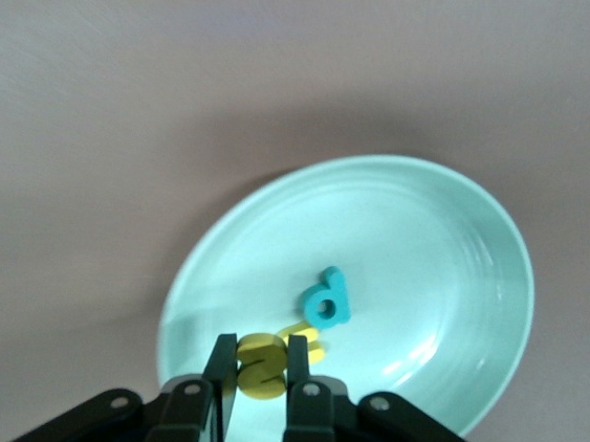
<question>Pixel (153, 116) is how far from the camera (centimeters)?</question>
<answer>18.2 centimeters.</answer>
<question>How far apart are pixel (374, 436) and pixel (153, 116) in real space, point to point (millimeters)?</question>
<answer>154 millimeters.</answer>
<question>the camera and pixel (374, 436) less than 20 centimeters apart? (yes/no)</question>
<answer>Yes.</answer>
